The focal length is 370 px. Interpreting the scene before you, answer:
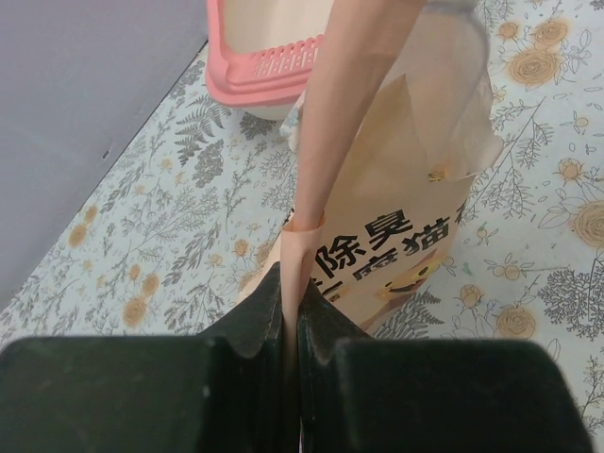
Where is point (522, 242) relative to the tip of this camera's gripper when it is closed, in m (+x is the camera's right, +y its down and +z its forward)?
(0.197, -0.008, 0.166)

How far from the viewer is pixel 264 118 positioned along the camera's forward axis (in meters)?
0.47

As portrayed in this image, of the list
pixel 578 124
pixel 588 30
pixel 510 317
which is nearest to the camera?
pixel 510 317

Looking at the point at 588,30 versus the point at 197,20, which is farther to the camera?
the point at 197,20

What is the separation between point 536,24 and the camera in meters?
0.38

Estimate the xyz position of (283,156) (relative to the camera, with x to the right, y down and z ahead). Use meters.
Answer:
(-0.014, -0.092, 0.460)

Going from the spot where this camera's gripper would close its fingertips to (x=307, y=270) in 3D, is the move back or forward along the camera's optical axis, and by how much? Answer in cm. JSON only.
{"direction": "back", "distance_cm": 4.6}

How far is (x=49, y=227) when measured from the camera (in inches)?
24.49

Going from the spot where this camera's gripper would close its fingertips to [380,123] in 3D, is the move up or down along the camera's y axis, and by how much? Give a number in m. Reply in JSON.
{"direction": "up", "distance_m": 0.055}

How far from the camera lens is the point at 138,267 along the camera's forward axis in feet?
1.67

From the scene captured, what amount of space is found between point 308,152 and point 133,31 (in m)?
0.61

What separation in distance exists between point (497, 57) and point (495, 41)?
2.0 centimetres

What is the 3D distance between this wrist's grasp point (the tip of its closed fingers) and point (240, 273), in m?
0.29

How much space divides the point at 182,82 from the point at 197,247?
30.3 centimetres

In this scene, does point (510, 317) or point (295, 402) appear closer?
point (295, 402)

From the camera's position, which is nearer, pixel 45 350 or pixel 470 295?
pixel 45 350

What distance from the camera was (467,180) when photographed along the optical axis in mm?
176

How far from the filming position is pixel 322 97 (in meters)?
0.08

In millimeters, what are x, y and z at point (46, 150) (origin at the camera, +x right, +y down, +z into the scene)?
(-383, -123, 565)

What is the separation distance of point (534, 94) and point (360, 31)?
1.189 feet

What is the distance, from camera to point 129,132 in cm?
62.8

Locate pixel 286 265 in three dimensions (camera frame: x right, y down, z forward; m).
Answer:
(-0.002, 0.010, 0.101)

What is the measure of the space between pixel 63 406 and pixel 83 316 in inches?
22.81

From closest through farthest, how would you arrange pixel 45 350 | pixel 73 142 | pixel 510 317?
pixel 45 350, pixel 510 317, pixel 73 142

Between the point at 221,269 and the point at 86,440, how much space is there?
42.4 centimetres

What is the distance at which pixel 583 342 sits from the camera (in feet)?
0.91

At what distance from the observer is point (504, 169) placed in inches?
13.46
